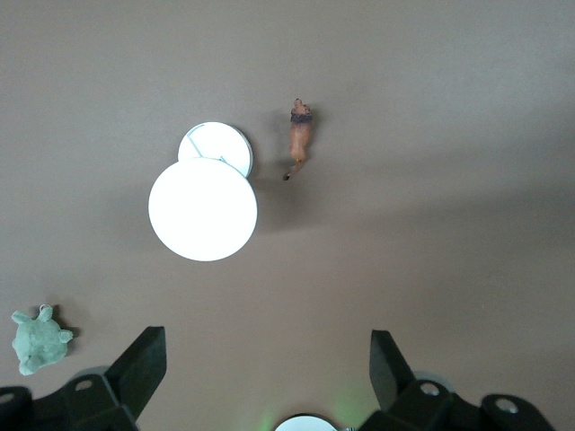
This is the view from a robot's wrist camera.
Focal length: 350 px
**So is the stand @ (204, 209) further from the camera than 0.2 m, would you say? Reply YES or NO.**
YES

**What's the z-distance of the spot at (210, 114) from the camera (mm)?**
Around 581 mm

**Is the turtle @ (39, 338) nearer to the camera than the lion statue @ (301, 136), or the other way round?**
The lion statue

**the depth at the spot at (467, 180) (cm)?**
Around 59.8 cm

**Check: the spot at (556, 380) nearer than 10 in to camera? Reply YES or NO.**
NO

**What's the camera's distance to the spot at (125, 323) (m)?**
Around 0.670 m

